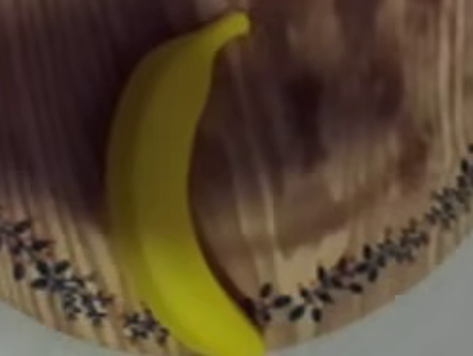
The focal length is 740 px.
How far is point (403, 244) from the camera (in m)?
0.344
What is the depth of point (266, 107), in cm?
30.0
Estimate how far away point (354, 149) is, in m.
0.322
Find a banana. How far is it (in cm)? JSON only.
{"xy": [164, 187], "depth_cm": 26.3}
